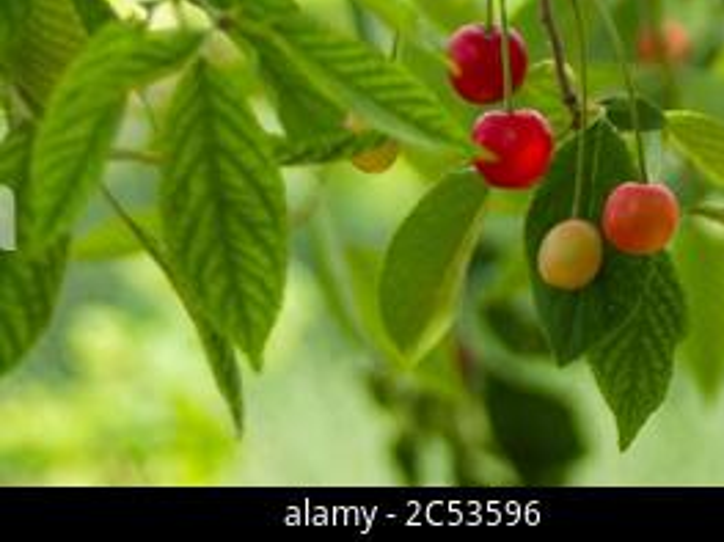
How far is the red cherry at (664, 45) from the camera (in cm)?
149.5
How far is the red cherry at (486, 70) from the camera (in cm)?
97.0
